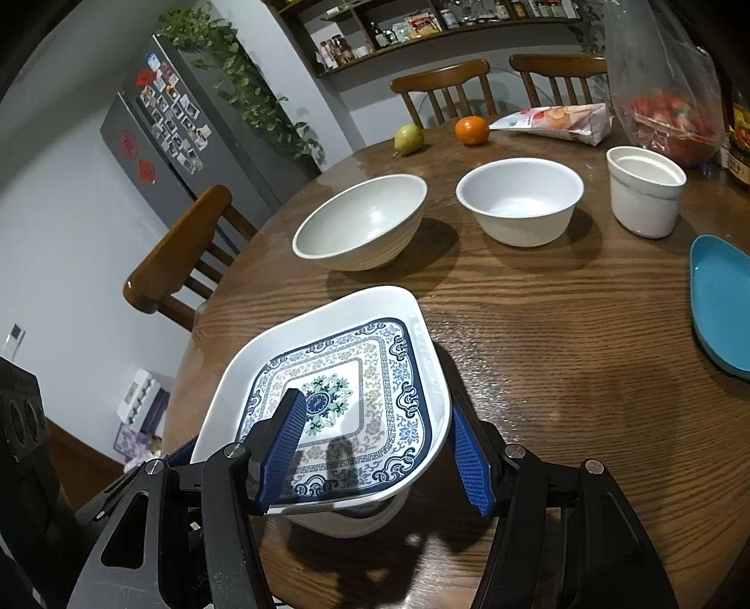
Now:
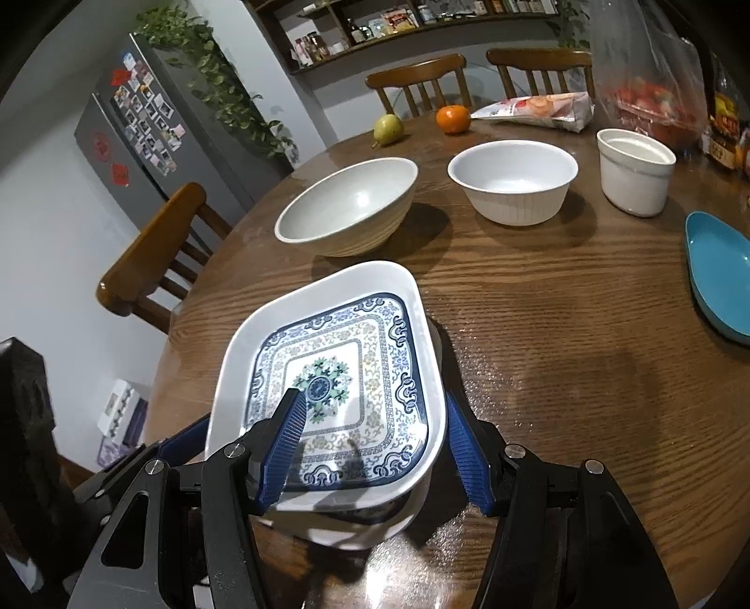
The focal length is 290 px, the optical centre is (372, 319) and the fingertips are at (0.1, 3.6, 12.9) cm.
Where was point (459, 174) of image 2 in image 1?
[466, 195]
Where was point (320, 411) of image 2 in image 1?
[317, 423]
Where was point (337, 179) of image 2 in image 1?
[352, 195]
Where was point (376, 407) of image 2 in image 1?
[376, 415]
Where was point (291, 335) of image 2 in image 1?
[292, 359]
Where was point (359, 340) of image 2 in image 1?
[360, 358]
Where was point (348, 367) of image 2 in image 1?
[348, 383]
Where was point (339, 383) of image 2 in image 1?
[338, 397]
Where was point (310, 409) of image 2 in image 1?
[307, 421]
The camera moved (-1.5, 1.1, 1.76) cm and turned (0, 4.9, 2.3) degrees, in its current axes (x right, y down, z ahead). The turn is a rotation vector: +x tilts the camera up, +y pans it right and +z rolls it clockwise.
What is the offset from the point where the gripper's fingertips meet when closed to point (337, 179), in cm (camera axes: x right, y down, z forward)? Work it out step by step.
Match in image 1: (352, 195)
Lens distortion: too large to triangulate
Depth ≈ 29.1 cm
Right of the camera ≈ -3.9 cm
Down from the camera ≈ -15.5 cm
From the fingertips = (right, down, depth) − fingertips = (-3.9, -15.5, 29.1) − (0.1, 3.6, 12.9) = (-4.0, -19.1, 16.2) cm
Between the fingers? no
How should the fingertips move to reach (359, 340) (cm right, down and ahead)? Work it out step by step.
Match in image 1: (360, 358)
Lens distortion: small
Without the rotation = (360, 358) rotated by (0, -4.9, -2.3) degrees = (337, 359)
Disparity in x = 337 − 359 = -22 px
Pixels from centre = 337 − 372 = -35 px
Depth = (focal length × move right − pixels from centre × move ahead) / disparity = (290 × (-1.5) − (-35) × 1.76) / (-22) = (-435 − (-61.6)) / (-22) = -373.4 / (-22) = 17.0 cm
Right of the camera = (x − centre x) × depth / focal length = (359 − 372) × 17.0 / 290 = -0.8 cm
Down from the camera = (y − centre y) × depth / focal length = (340 − 319) × 17.0 / 290 = 1.2 cm
From the fingertips = (right, down, depth) − fingertips = (-0.8, 1.2, 17.0) − (0.1, 3.6, 12.9) = (-0.9, -2.4, 4.1) cm
Between the fingers? no
